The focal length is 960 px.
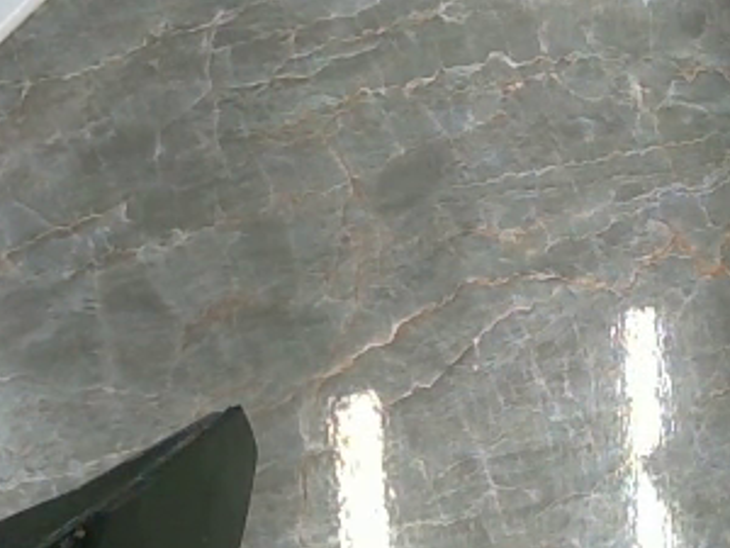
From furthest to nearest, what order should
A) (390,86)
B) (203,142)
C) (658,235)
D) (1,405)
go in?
(658,235) > (390,86) > (203,142) > (1,405)

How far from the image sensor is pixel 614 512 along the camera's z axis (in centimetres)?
36.5

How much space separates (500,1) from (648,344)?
0.146 m

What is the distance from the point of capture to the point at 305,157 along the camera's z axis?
1.088ft

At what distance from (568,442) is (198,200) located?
0.162 meters

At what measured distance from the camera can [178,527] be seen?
4.82 inches

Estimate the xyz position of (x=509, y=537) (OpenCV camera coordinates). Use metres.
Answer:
(0.054, 0.098, 0.350)

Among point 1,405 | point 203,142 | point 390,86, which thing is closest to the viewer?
point 1,405

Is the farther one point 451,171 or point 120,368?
point 451,171

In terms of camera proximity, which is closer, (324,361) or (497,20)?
(324,361)

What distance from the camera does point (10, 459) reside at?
0.976ft

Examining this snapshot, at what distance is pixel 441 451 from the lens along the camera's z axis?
0.342m

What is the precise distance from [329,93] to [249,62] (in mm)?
28

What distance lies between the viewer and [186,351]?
12.43 inches

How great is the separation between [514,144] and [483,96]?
2.2 centimetres

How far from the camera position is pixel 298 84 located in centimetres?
33.2

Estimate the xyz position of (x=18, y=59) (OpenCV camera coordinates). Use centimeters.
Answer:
(-10.1, -6.3, 30.4)

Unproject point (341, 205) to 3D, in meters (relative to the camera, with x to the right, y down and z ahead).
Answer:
(-0.007, -0.023, 0.335)

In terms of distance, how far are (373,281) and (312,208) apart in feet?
0.107

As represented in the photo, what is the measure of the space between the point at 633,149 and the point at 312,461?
176 millimetres

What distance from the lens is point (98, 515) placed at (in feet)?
0.342

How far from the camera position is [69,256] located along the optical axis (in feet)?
1.003

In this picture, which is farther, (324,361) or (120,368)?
(324,361)
